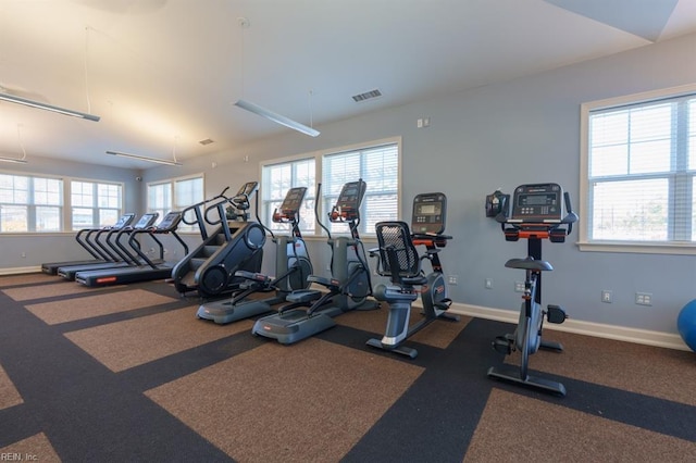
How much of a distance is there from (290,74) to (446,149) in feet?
7.90

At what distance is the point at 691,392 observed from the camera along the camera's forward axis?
7.26 ft

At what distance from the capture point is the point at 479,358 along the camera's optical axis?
110 inches

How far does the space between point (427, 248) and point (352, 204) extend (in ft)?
3.83

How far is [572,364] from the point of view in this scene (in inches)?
105

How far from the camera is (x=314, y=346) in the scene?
10.1 feet

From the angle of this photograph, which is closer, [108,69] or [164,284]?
[108,69]

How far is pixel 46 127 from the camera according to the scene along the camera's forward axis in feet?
20.6

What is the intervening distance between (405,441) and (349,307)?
266cm

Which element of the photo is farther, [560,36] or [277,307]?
[277,307]

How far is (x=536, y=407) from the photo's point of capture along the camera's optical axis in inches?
80.7

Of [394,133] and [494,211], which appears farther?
[394,133]

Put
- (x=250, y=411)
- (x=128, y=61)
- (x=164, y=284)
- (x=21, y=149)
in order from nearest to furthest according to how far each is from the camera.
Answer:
1. (x=250, y=411)
2. (x=128, y=61)
3. (x=164, y=284)
4. (x=21, y=149)

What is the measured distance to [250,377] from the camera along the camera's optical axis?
2.42 meters

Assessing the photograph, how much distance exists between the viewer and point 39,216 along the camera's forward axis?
8156 mm

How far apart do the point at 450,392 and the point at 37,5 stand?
5.35 m

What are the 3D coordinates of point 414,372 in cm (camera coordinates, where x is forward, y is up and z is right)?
(253, -118, 56)

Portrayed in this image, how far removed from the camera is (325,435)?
1.76 m

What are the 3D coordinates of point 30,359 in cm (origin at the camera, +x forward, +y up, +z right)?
(272, -115, -285)

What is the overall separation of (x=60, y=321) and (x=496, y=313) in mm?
5567

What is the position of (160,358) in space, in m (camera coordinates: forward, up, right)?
(2.78, -1.16, -1.72)

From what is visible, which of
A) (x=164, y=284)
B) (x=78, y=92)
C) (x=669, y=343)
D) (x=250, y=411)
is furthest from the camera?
(x=164, y=284)

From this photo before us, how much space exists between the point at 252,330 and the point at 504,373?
247cm
